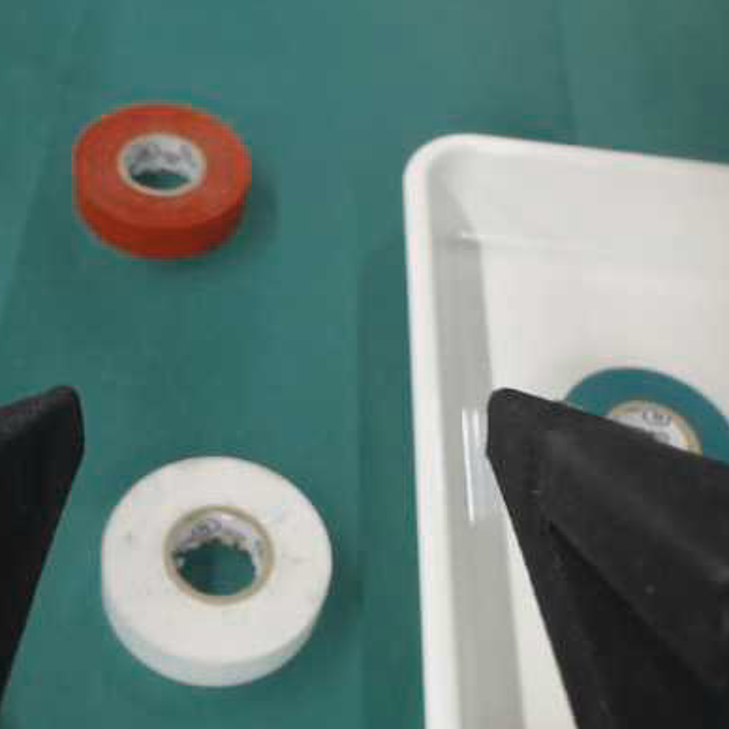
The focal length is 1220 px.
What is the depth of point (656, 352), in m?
0.51
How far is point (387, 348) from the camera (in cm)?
48.9
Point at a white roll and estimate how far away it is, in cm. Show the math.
Position in the image: (196, 637)
Opposite edges: (102, 571), (329, 571)
Apparent size = 329 − 102 = 227 px
True size ≈ 7.5 cm
Depth = focal length × true size ÷ apparent size = 1220 × 7.5 ÷ 227 = 40.3 cm
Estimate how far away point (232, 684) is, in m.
0.40
